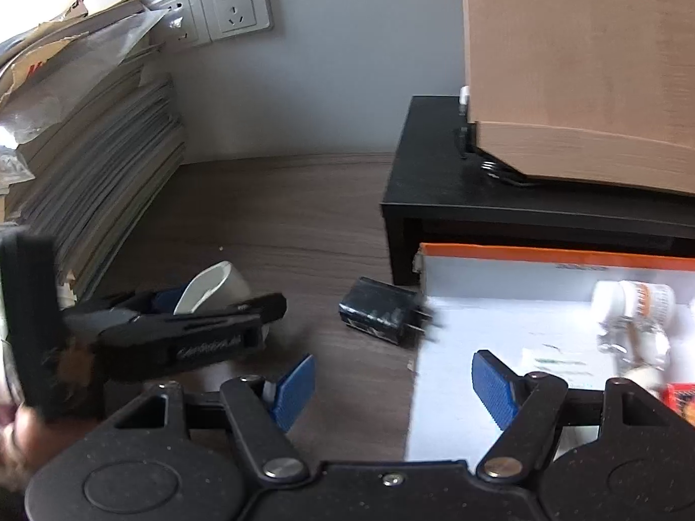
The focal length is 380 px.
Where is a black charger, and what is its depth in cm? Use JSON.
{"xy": [381, 311], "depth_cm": 23.9}
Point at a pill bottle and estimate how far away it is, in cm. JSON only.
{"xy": [637, 301], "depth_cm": 20.7}
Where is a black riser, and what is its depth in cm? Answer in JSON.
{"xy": [491, 217], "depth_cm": 22.0}
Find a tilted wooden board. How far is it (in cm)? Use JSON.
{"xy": [617, 41], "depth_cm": 20.1}
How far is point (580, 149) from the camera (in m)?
0.211
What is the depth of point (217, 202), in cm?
38.6
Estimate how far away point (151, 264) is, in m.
0.324
